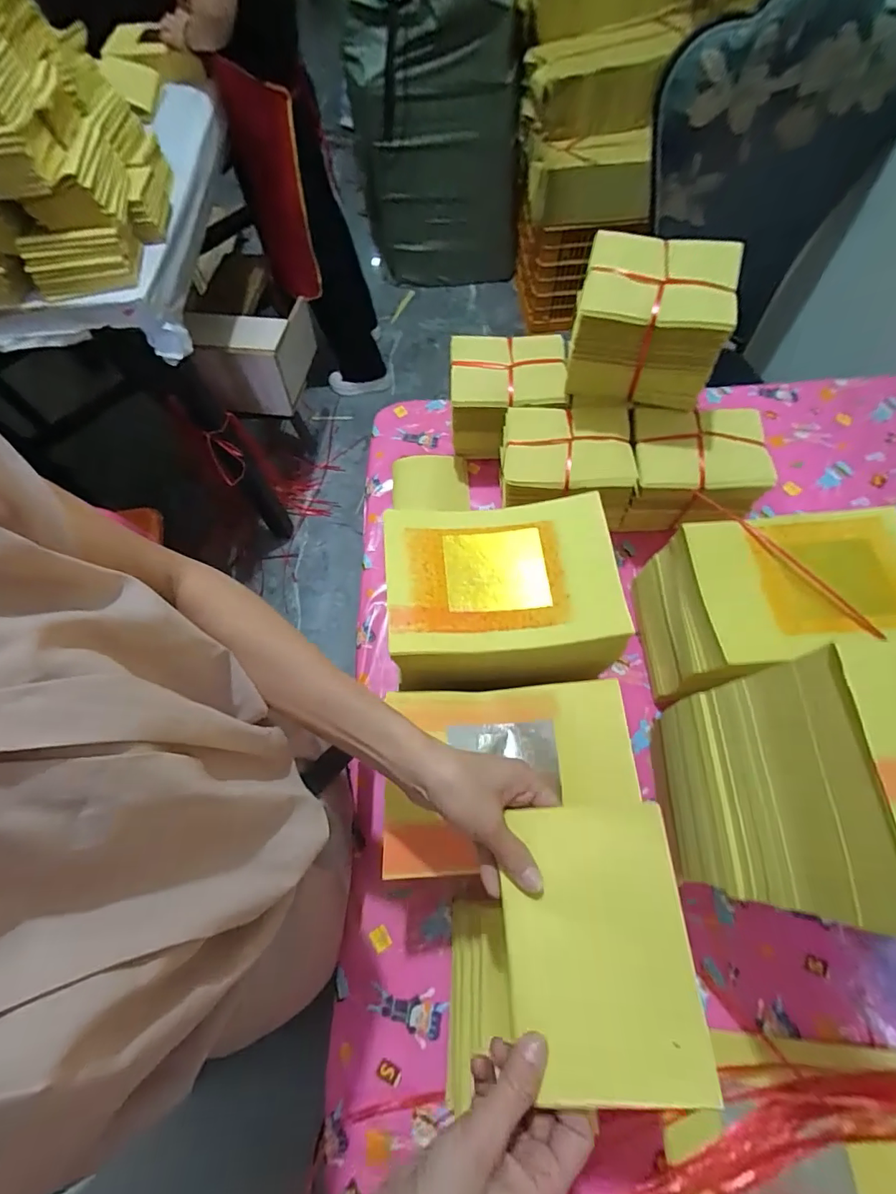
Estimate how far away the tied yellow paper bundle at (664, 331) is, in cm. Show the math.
Edges: (660, 239), (646, 407)
Actual span ≈ 20.2 cm
Apparent span = √((660 − 646)² + (407 − 239)²) = 169 px
Focal length ≈ 480 px
Distance = focal length × actual span ÷ apparent span = 480 × 20.2 ÷ 169 = 57.4 cm
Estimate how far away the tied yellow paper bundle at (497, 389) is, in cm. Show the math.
Edges: (494, 336), (494, 460)
Actual span ≈ 18.4 cm
Apparent span = 460 − 336 = 124 px
Distance = focal length × actual span ÷ apparent span = 480 × 18.4 ÷ 124 = 71.2 cm
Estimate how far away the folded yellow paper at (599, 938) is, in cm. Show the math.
Edges: (595, 807), (620, 1108)
Actual span ≈ 20.1 cm
Apparent span = √((620 − 595)² + (1108 − 807)²) = 302 px
Distance = focal length × actual span ÷ apparent span = 480 × 20.1 ÷ 302 = 31.9 cm
